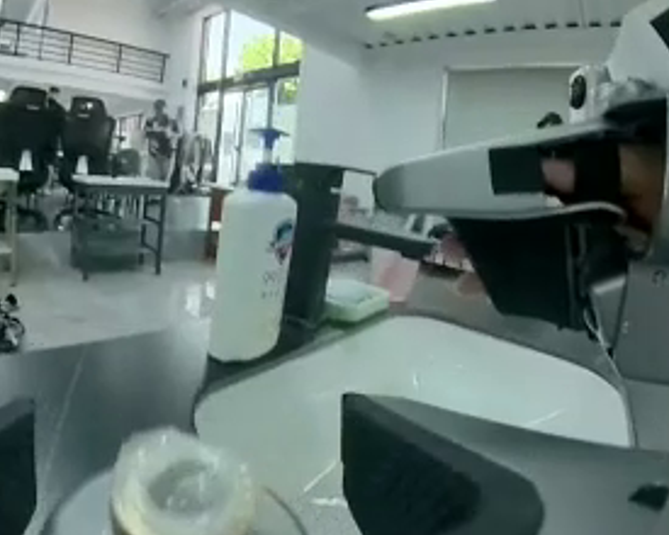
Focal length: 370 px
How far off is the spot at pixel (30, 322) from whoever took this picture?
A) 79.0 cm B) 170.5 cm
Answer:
B
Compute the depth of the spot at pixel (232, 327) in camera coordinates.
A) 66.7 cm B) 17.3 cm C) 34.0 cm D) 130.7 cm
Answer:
C
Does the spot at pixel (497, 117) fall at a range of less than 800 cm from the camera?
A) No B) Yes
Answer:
B
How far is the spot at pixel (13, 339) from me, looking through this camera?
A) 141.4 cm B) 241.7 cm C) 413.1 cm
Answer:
A
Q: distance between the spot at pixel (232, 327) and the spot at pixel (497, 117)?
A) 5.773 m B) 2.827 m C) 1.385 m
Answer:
A
